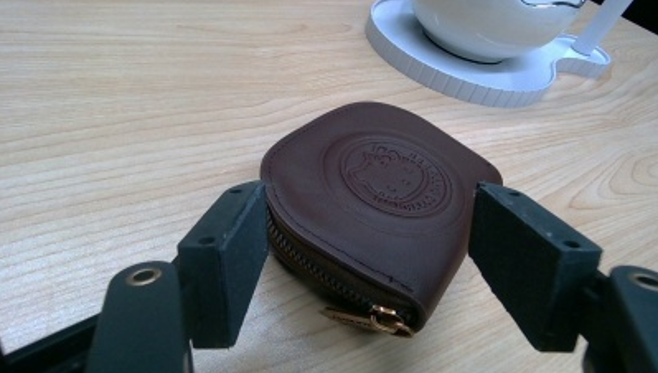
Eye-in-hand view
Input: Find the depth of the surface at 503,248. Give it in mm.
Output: ~85 mm
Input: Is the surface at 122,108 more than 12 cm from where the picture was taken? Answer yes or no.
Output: yes
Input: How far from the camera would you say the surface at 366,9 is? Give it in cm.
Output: ~34.9 cm
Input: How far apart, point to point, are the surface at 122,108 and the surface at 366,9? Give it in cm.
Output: ~25.4 cm
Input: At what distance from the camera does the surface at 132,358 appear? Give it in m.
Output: ~0.049 m
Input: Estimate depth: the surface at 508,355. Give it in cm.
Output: ~13.9 cm
